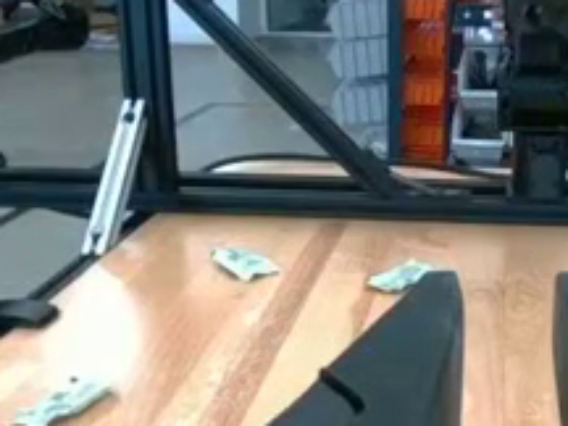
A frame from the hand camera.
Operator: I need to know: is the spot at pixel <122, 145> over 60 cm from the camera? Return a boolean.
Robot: True
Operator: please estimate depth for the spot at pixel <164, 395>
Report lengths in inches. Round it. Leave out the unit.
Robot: 20
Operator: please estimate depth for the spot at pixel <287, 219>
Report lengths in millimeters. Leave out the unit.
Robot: 789
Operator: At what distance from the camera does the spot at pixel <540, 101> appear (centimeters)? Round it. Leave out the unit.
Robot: 71
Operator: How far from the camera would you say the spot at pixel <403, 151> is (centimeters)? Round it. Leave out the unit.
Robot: 274
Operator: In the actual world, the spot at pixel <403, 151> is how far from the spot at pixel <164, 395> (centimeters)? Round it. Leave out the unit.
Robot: 230
